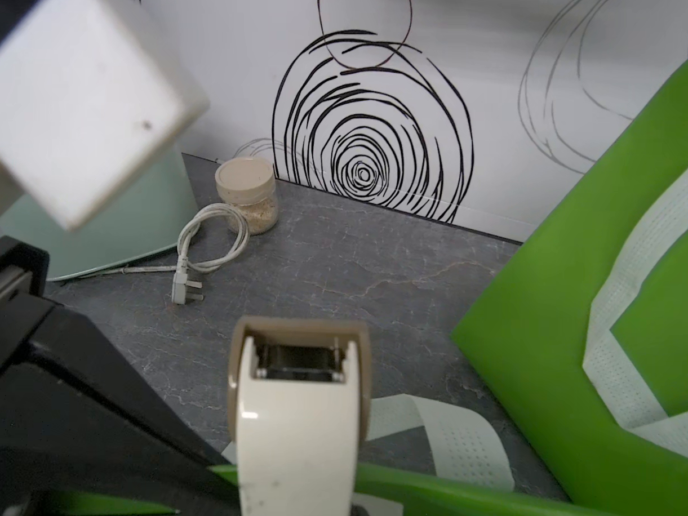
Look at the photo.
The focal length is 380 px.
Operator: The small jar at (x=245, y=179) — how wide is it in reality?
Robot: approximately 6.9 centimeters
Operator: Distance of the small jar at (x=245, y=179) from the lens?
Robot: approximately 49.3 centimeters
